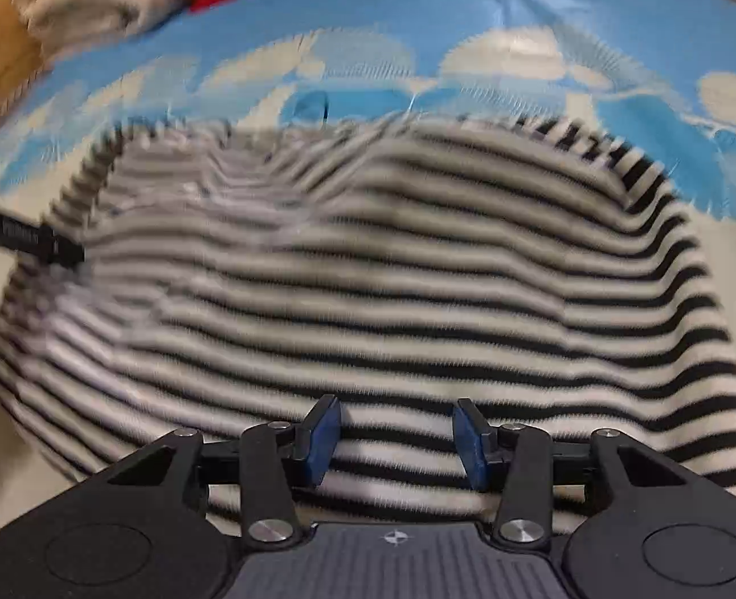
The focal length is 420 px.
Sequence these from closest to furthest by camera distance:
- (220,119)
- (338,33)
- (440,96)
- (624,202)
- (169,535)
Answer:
(169,535)
(624,202)
(440,96)
(220,119)
(338,33)

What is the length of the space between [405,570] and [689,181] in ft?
1.136

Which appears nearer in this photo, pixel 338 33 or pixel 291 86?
pixel 291 86

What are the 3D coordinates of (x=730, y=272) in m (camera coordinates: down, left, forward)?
(-0.020, -0.240, 0.208)

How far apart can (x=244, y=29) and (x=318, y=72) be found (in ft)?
0.903

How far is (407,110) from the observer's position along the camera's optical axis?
0.350m

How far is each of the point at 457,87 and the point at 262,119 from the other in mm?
188

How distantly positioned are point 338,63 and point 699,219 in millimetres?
396

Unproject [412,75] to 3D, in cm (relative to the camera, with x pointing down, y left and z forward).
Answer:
(-22.5, -4.2, 38.7)

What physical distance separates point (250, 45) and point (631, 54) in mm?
506

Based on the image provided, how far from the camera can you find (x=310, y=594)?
0.045m

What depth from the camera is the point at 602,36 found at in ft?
1.314

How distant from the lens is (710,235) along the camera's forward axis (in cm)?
22.6

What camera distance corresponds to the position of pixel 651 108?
309 millimetres

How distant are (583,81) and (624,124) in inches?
3.09

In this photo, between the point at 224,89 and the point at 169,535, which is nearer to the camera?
the point at 169,535

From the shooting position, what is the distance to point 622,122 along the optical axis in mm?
303

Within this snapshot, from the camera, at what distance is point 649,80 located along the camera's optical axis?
338mm

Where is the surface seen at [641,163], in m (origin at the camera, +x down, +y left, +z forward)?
(-0.078, -0.153, 0.197)

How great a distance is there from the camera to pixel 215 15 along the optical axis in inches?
26.20

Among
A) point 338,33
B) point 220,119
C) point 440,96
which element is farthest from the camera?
point 338,33

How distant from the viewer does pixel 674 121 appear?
0.296m
